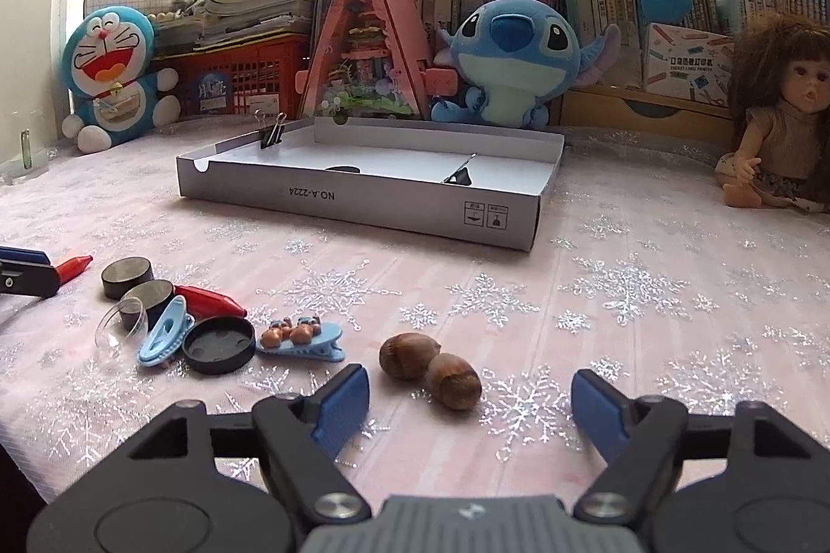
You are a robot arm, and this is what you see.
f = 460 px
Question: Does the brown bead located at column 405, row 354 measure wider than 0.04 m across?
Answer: No

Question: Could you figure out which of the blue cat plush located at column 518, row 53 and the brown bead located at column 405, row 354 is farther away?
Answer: blue cat plush

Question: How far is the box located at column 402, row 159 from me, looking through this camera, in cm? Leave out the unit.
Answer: 45.3

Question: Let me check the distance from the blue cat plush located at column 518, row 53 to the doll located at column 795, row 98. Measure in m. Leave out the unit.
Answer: 0.310

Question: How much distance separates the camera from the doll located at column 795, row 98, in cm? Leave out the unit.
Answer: 38.3

